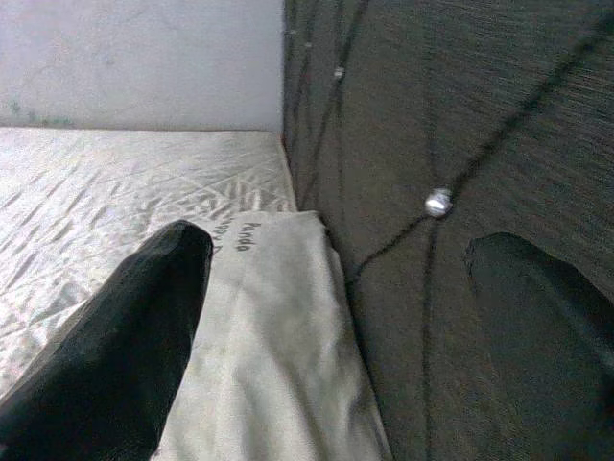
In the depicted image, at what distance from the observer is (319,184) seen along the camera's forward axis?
0.612m

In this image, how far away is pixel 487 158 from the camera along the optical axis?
0.186 meters

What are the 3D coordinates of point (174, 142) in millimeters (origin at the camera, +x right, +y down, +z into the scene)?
(-411, -257, 1179)

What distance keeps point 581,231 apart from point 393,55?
0.728 ft

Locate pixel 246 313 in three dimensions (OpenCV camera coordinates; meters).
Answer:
(-0.059, 0.081, 0.365)

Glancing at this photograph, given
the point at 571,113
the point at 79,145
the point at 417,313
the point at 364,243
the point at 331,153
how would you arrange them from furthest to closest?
1. the point at 79,145
2. the point at 331,153
3. the point at 364,243
4. the point at 417,313
5. the point at 571,113

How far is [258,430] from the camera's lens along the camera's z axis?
27.3 cm

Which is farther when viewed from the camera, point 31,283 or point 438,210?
point 31,283

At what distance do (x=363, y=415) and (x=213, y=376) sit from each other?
0.126 metres

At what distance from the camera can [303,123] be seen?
0.768m

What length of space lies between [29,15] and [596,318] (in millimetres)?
1464

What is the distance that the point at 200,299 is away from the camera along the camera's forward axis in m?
0.089

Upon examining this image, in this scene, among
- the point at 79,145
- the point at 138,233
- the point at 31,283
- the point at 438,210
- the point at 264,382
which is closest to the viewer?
the point at 438,210

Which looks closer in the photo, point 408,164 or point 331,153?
point 408,164

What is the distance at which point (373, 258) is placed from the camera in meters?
0.353

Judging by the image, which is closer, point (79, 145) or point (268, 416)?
point (268, 416)

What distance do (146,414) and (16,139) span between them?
1394mm

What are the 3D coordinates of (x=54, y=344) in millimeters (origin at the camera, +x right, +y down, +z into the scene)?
(-38, 17, 57)

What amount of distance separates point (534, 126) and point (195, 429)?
277 mm

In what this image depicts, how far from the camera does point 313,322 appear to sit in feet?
1.242

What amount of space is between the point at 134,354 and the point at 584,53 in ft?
0.530

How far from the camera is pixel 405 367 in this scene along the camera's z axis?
0.925ft

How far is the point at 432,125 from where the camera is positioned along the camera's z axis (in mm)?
240
